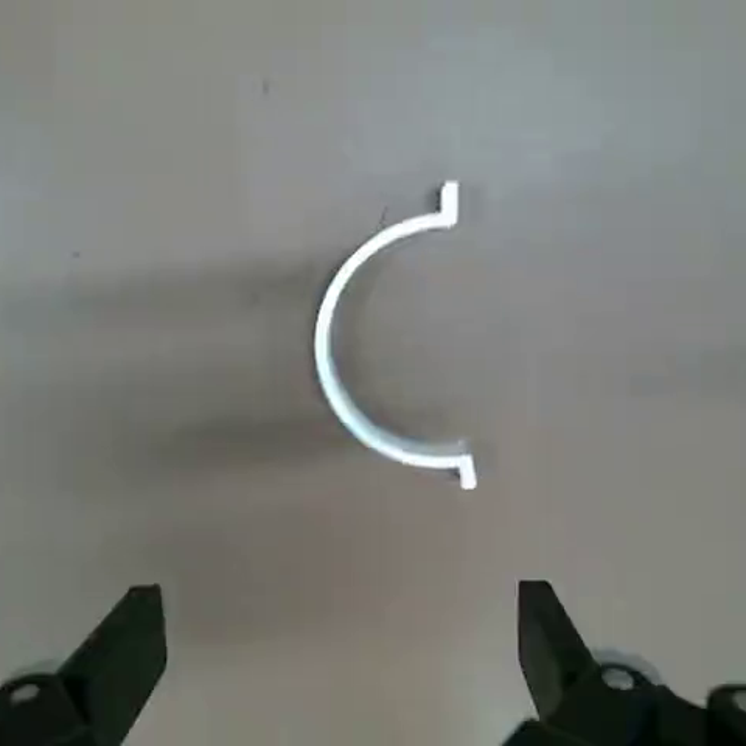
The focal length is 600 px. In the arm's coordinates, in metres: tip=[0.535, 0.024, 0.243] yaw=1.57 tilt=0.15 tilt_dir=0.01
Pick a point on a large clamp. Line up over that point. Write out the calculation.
Large clamp: at (325, 345)
Spot straight below the gripper: (366, 363)
Offset right in the picture ≈ -0.025 m
Offset up in the picture ≈ 0.014 m
Picture right, in the arm's axes = (cos(yaw), sin(yaw)) = (cos(1.57), sin(1.57)) = (0.001, 1.000)
Picture up, in the arm's axes = (-sin(yaw), cos(yaw)) = (-1.000, 0.001)
Move = offset right × picture right + offset up × picture up = -0.025 × (0.001, 1.000) + 0.014 × (-1.000, 0.001) = (-0.014, -0.025) m
New position = tip + move = (0.535, 0.024) + (-0.014, -0.025) = (0.521, -0.001) m
Length of the move = √((-0.014)² + (-0.025)²) = 0.029 m
Lined up already (within 0.02 m)? 0.029 ≥ 0.02, so no
